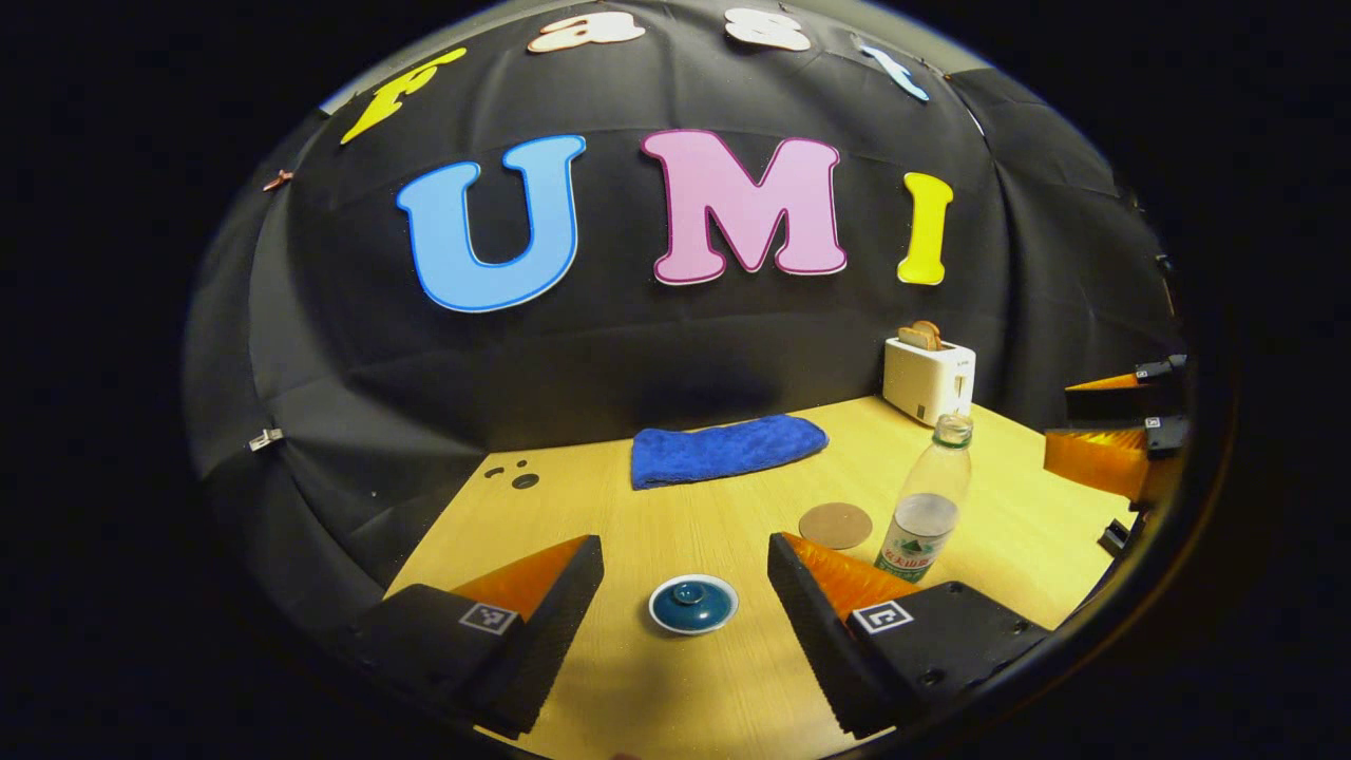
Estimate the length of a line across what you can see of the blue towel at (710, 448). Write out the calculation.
Actual size ≈ 33.1 cm
Edge pixels: (632, 460), (824, 433)
Apparent size = √((824 - 632)² + (460 - 433)²) = 194 px
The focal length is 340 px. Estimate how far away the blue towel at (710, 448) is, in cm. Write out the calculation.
Distance from the camera = focal length × actual size / apparent size = 340 × 33.1 / 194 = 58.0 cm
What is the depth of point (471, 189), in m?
0.370
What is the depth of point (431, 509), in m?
0.592
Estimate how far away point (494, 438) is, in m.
0.628
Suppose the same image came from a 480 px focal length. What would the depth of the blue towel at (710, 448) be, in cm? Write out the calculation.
Distance from the camera = focal length × actual size / apparent size = 480 × 33.1 / 194 = 81.9 cm
